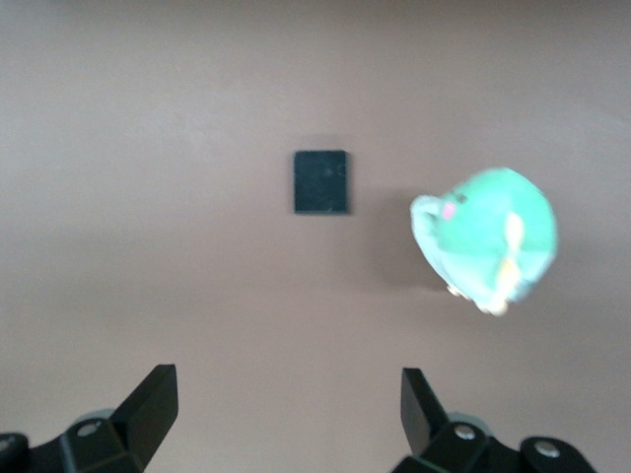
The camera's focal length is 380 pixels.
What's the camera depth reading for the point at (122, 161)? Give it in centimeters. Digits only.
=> 54
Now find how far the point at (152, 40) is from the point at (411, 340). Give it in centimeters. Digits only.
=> 54
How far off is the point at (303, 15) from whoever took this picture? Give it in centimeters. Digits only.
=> 48
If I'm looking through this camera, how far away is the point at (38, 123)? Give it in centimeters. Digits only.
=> 55
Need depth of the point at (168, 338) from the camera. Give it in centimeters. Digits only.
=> 57
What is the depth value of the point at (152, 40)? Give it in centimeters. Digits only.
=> 51
